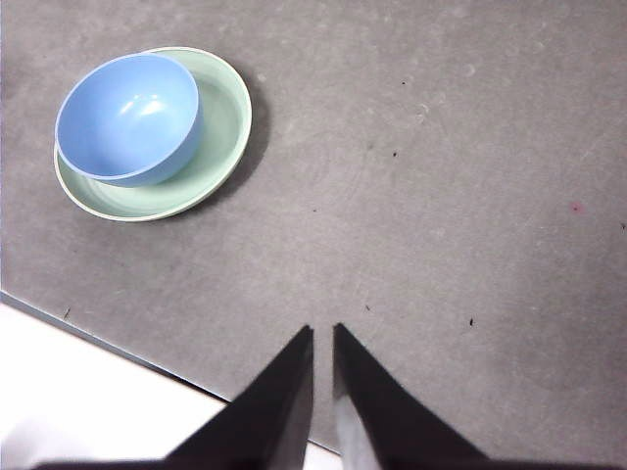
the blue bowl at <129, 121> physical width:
13 cm.
